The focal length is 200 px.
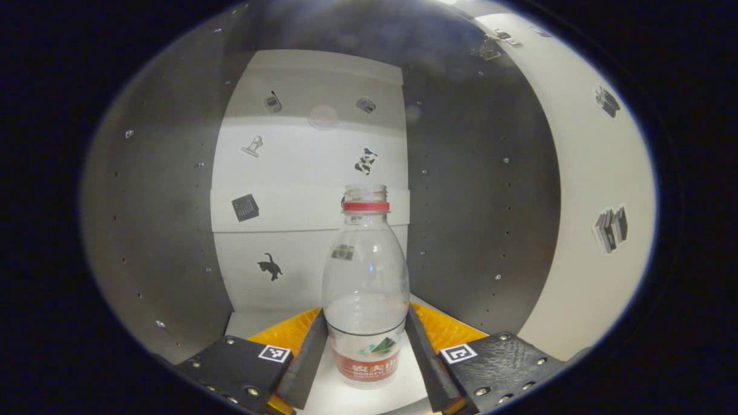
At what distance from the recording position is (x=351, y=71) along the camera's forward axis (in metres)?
0.34

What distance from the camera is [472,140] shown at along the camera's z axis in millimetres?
239

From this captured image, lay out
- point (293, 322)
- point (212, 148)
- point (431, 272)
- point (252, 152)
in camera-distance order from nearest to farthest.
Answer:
point (293, 322)
point (212, 148)
point (252, 152)
point (431, 272)

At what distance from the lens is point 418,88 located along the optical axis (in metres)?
0.34

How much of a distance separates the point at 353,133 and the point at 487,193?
10.42 inches

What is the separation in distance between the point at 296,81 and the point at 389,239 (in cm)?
39.5

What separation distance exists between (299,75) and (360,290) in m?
0.44

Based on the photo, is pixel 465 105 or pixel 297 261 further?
pixel 297 261

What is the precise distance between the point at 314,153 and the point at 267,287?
280 mm

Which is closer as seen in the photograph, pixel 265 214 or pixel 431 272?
pixel 265 214

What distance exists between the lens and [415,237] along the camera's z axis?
370 mm

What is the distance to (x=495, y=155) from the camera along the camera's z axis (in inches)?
8.11

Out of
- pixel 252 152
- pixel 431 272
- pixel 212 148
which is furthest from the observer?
pixel 431 272

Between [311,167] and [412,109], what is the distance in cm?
26.0

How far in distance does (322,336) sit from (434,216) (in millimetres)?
277

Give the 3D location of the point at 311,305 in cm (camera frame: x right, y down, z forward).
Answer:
(-10.8, 20.8, 30.6)

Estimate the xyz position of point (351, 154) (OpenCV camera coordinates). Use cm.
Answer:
(-3.2, -11.1, 34.4)

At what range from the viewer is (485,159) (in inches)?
8.74

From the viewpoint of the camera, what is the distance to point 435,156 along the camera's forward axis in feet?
1.03

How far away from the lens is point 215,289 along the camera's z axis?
0.653 ft

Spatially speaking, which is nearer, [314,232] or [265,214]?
[265,214]

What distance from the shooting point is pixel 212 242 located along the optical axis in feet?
0.75

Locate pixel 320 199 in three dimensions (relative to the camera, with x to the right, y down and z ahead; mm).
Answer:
(-82, -15, 316)
